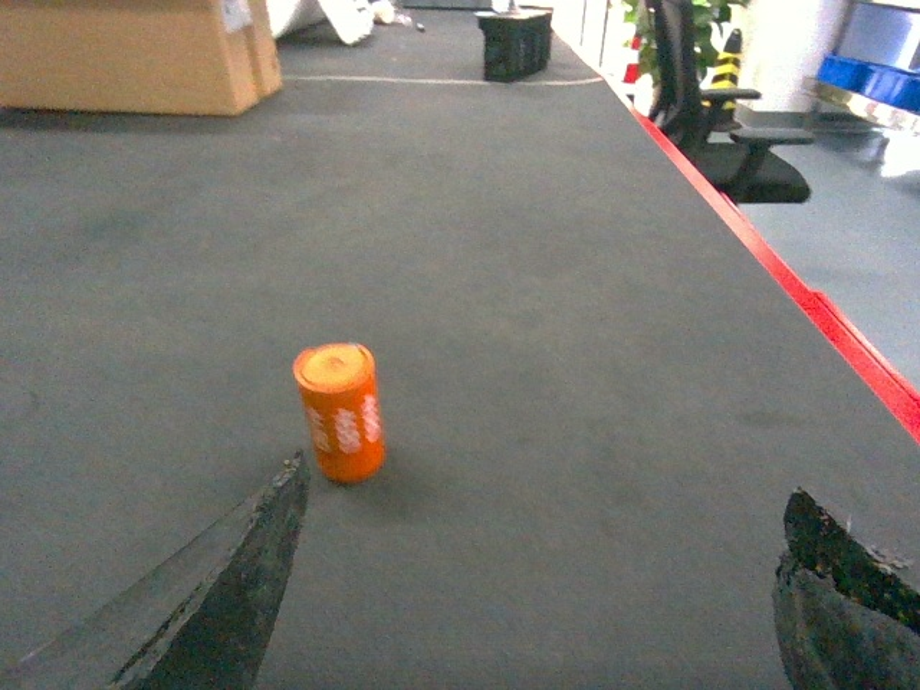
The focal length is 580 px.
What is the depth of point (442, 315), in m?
0.53
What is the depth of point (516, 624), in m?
0.30
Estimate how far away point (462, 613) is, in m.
0.30
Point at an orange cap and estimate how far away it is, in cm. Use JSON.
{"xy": [339, 413], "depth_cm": 32.7}
